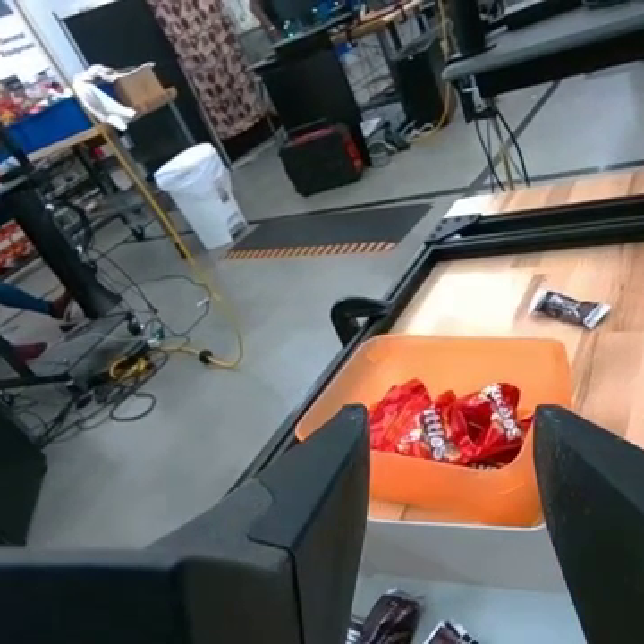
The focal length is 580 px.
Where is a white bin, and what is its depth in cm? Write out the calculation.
Position in the image: (194, 179)
Edge pixels: (178, 156), (235, 232)
Apparent span = sqrt((235 - 178)^2 + (232 - 156)^2) = 95 px
Real span ≈ 61.6 cm
Distance = focal length * real span / apparent span = 580 * 61.6 / 95 = 376.1 cm
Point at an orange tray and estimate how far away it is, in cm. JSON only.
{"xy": [457, 364], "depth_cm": 47.7}
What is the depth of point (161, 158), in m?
4.15
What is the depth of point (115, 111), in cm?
347.6
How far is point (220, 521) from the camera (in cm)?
6.3
